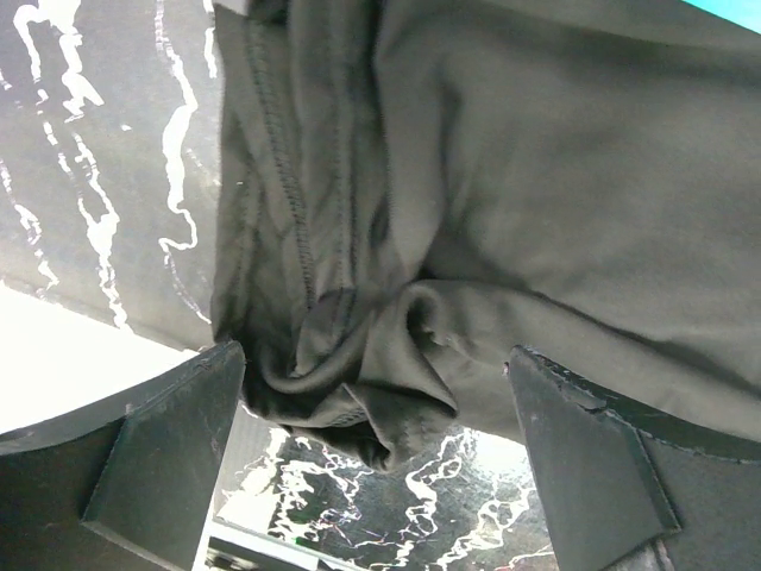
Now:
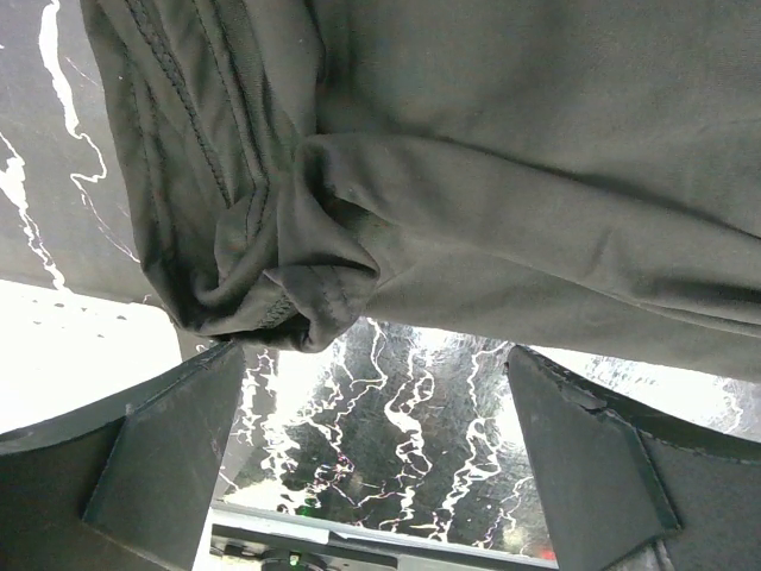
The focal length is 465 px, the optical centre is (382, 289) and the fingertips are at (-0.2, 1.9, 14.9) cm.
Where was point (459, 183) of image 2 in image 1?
[545, 336]
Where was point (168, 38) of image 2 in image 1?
[300, 169]
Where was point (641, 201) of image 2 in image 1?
[709, 376]
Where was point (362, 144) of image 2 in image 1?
[464, 293]
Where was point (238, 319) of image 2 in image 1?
[310, 421]
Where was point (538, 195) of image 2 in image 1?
[615, 355]
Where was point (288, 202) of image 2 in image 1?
[385, 334]
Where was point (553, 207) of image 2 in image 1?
[626, 366]
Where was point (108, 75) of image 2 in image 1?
[229, 178]
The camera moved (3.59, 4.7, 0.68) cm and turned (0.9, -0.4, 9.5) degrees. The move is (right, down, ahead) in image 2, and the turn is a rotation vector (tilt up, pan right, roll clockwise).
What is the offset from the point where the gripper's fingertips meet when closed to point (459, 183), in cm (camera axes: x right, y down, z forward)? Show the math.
Same point in image 1: (545, 336)
Lens distortion: small
With the camera's turn undone = (545, 336) rotated by (-0.9, 0.4, -9.5) degrees = (555, 316)
Disparity in y = 316 − 183 = 133 px
Pixels from centre = 316 − 289 = 27 px
Depth = (focal length × move down − pixels from centre × move ahead) / disparity = (465 × 4.7 − 27 × 0.68) / 133 = (2185.5 − 18.36) / 133 = 2167.14 / 133 = 16.3 cm
Right of the camera = (x − centre x) × depth / focal length = (459 − 382) × 16.3 / 465 = 2.7 cm
Down from the camera = (y − centre y) × depth / focal length = (183 − 289) × 16.3 / 465 = -3.7 cm
From the fingertips = (right, down, depth) − fingertips = (2.7, -3.7, 16.3) − (-0.2, 1.9, 14.9) = (2.9, -5.6, 1.4) cm
Between the fingers? no
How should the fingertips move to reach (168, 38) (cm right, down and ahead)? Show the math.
Same point in image 1: (300, 169)
Lens distortion: small
With the camera's turn undone = (300, 169) rotated by (-0.9, 0.4, -9.5) degrees = (286, 192)
Disparity in y = 192 − 38 = 154 px
Pixels from centre = 192 − 289 = -97 px
Depth = (focal length × move down − pixels from centre × move ahead) / disparity = (465 × 4.7 − (-97) × 0.68) / 154 = (2185.5 − (-65.96)) / 154 = 2251.46 / 154 = 14.6 cm
Right of the camera ≈ -6.9 cm
Down from the camera ≈ -8.0 cm
From the fingertips = (right, down, depth) − fingertips = (-6.9, -8.0, 14.6) − (-0.2, 1.9, 14.9) = (-6.7, -9.9, -0.3) cm
Between the fingers? no
